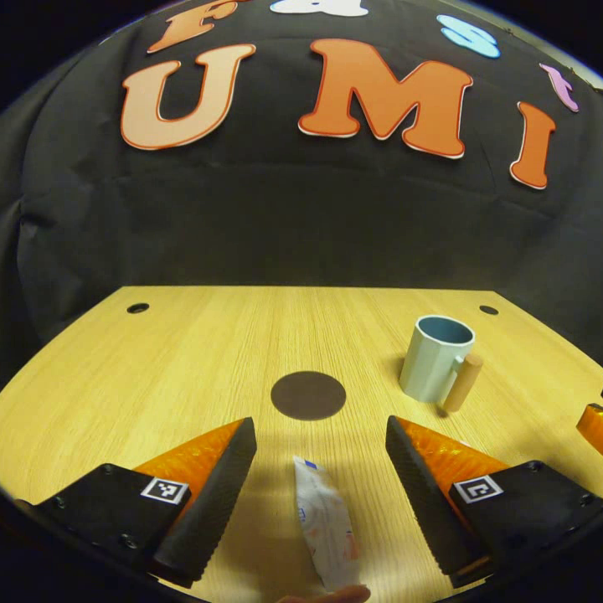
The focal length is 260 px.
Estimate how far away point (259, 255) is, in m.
0.63
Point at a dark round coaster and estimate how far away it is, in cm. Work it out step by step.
Location: (309, 395)
Edges: (270, 396), (346, 396)
Size in the image = 346 - 270 = 76 px
True size ≈ 9.6 cm
Distance from the camera = focal length · true size / size in the image = 260 · 9.6 / 76 = 32.8 cm
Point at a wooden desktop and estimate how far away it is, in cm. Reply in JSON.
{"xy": [185, 360], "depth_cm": 36.2}
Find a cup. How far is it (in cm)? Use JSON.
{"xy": [436, 358], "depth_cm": 27.6}
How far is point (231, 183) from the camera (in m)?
0.50
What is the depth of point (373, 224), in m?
0.61
